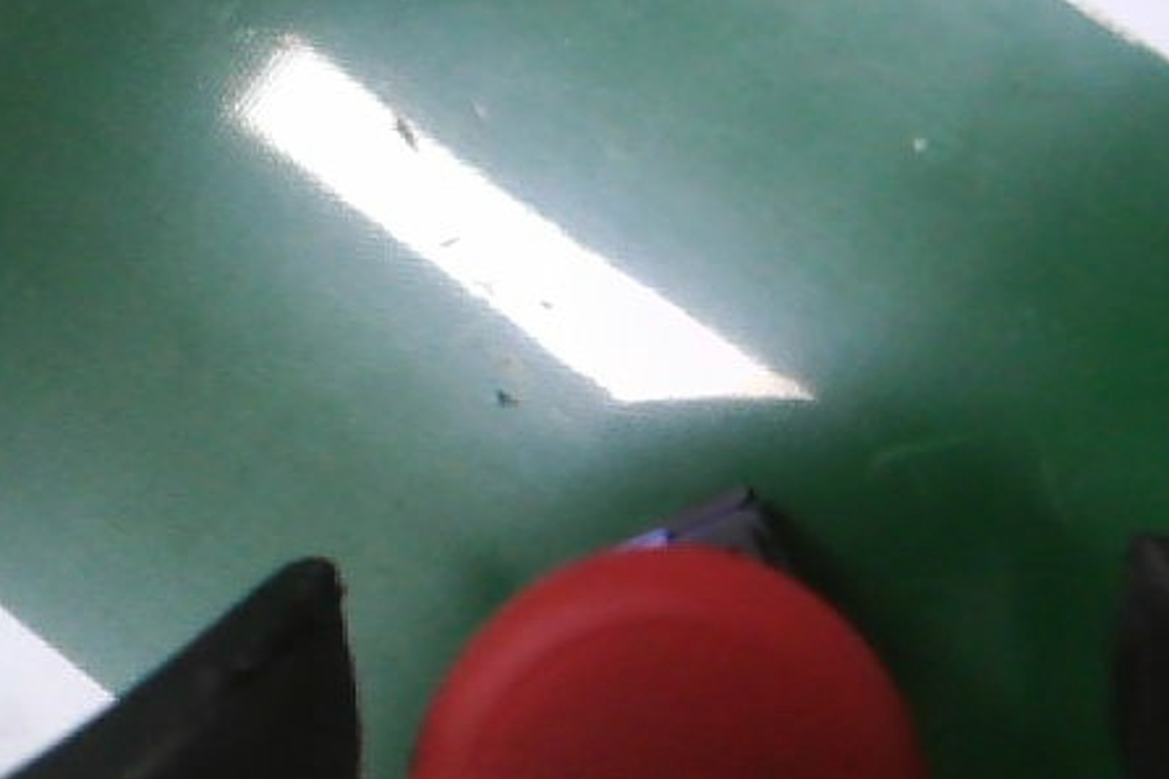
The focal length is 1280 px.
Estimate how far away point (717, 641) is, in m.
0.10
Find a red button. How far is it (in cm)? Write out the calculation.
Position in the image: (665, 764)
Endpoints: (417, 751), (916, 751)
Span in pixels = 916 − 417 = 499 px
True span ≈ 4.1 cm
Depth = focal length × true span ÷ span in pixels = 1280 × 4.1 ÷ 499 = 10.5 cm
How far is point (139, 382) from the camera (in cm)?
16.6
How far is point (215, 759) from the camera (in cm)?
8.6
